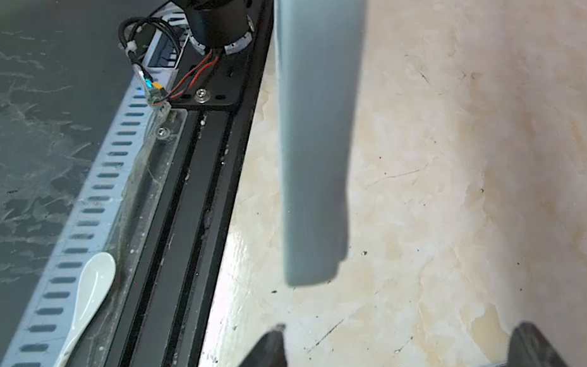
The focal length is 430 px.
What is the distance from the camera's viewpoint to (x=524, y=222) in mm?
361

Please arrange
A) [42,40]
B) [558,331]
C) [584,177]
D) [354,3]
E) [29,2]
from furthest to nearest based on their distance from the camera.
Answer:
[29,2]
[42,40]
[584,177]
[558,331]
[354,3]

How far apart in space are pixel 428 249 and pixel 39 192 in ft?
1.114

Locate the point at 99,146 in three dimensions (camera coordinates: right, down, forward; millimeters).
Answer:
(-175, -37, 456)

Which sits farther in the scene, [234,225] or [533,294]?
[234,225]

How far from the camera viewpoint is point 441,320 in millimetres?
337

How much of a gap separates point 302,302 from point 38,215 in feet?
0.770

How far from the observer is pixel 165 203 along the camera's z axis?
419mm

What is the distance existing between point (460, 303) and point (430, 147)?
14.3cm

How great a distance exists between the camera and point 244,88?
1.549 ft

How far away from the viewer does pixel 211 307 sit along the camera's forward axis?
0.372 m

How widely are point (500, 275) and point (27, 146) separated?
0.442m

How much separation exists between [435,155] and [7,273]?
1.182ft

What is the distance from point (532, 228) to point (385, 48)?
0.254 m

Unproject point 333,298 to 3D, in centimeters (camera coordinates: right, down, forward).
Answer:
(3.5, 8.3, 35.8)

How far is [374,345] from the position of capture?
13.30 inches

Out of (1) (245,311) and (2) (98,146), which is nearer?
(1) (245,311)

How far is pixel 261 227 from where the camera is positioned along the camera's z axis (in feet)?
1.302

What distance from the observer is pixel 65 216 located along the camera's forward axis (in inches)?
16.62

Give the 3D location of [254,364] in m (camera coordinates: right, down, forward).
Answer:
(-0.006, 0.031, 0.091)

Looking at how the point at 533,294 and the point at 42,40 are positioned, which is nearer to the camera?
the point at 533,294

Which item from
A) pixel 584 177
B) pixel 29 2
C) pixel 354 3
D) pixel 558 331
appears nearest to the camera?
pixel 354 3

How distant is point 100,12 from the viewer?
0.556m
